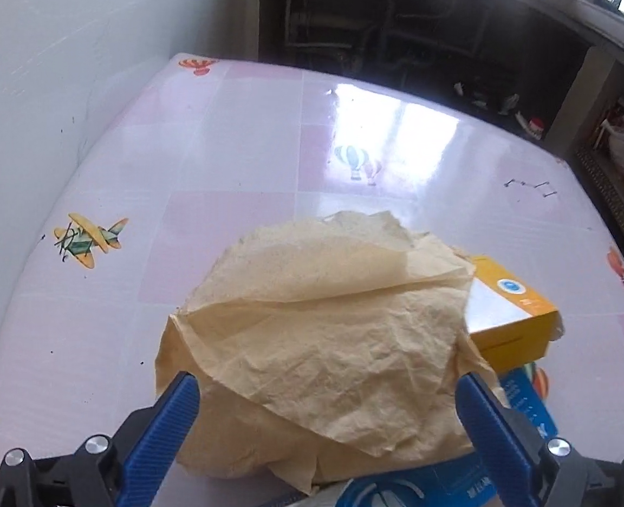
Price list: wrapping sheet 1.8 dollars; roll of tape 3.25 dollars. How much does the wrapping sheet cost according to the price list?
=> 1.8 dollars
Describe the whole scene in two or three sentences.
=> A crumpled sheet of brown paper lies on a pale pink and white checked tabletop, covering part of a yellow box and a blue printed item. The table is decorated with small pictures, including an aeroplane and hot-air balloons, and bright light reflects off its far side. Two gripper fingers reach in from the bottom of the view.
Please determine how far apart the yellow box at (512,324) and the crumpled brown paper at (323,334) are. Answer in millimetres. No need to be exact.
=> 89
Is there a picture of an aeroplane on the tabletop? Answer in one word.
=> Yes
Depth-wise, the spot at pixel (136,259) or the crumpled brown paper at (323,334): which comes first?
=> crumpled brown paper at (323,334)
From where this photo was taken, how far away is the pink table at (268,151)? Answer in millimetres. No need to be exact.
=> 283
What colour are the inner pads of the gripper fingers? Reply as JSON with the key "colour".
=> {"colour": "blue"}
